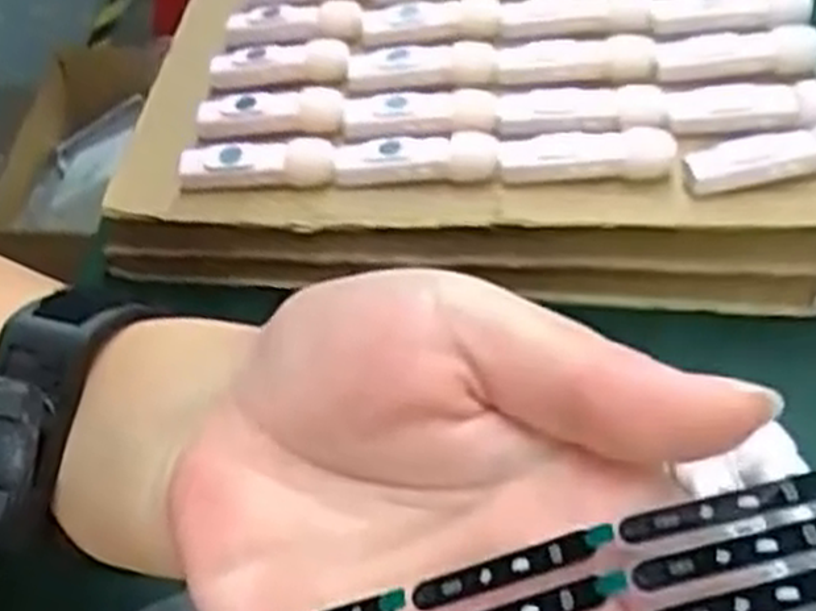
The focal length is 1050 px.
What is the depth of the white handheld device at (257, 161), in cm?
44.4
